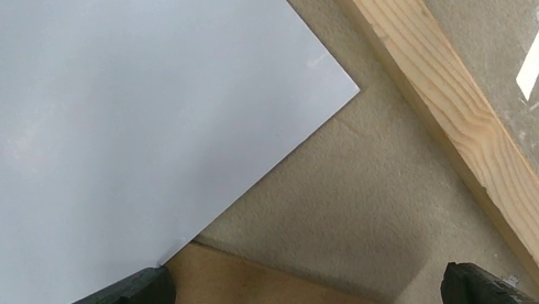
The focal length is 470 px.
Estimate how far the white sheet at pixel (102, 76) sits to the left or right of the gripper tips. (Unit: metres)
Left by 0.060 metres.
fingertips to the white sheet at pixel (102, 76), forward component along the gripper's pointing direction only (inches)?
Around 1.5 inches.
